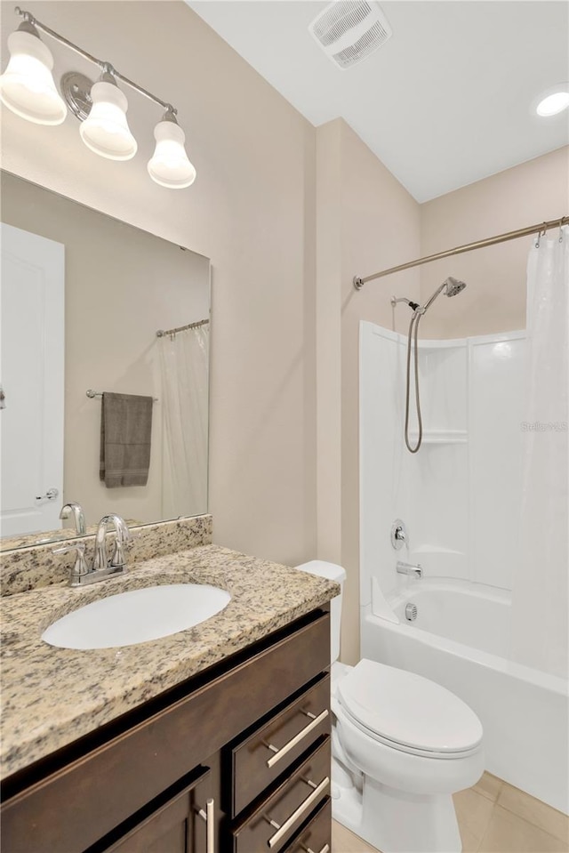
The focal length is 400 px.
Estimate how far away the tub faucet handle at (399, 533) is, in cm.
218.9
